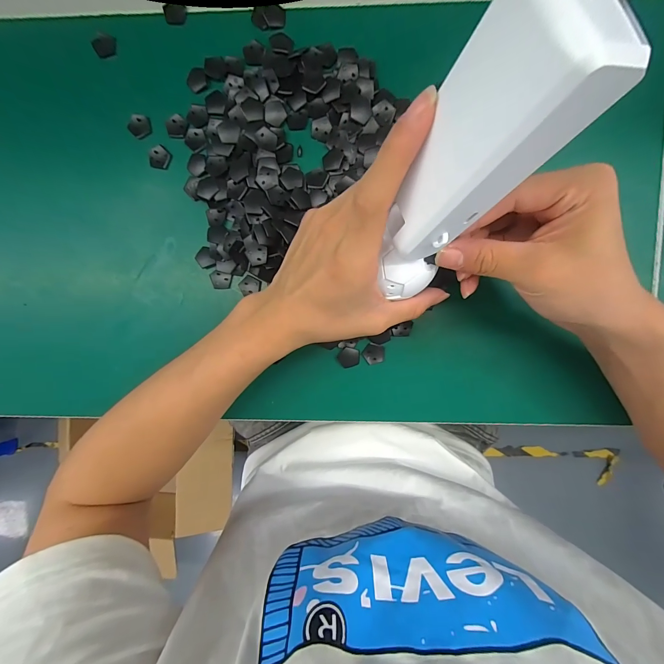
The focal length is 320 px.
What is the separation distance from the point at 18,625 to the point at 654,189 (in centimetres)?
52.0

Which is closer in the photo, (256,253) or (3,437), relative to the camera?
(256,253)

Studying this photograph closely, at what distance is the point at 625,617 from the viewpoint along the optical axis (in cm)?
19.5

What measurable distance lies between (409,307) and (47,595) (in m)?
0.268

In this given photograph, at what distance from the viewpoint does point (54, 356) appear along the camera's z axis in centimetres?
31.6

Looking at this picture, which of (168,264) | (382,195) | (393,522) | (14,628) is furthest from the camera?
(168,264)

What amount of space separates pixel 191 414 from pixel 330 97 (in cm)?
27.6

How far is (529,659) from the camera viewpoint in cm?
16.4

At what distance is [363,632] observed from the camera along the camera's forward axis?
17.6cm

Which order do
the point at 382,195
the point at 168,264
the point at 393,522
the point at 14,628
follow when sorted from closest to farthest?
the point at 382,195 < the point at 14,628 < the point at 393,522 < the point at 168,264

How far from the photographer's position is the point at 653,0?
0.255 m

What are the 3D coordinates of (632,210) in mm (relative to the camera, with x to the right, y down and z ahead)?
(260, -105, 273)

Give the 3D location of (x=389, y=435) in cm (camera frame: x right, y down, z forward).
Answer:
(7.2, 13.0, 39.7)

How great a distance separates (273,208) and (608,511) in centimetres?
135.9

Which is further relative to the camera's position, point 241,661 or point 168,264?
point 168,264

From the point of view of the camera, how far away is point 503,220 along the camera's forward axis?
0.683ft

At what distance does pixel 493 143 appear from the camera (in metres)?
0.107

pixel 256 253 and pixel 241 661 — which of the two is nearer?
pixel 241 661

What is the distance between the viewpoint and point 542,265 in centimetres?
17.1

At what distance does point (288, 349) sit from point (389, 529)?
0.160 m

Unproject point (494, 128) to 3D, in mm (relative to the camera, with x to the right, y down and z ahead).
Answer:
(54, -68, 105)

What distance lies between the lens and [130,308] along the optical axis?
0.961ft

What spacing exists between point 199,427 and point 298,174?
223mm
